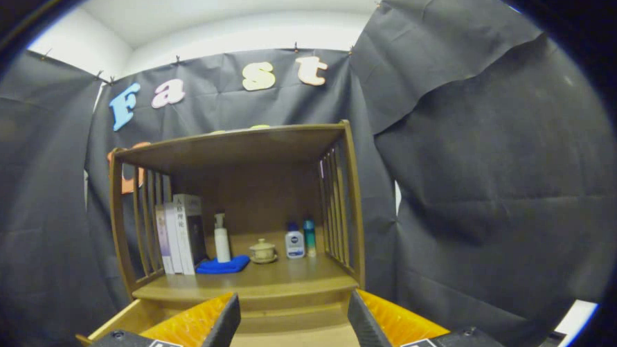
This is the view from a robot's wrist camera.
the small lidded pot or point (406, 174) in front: small lidded pot
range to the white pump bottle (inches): 26.2
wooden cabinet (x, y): (236, 154)
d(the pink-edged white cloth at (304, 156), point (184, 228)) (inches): Not found.
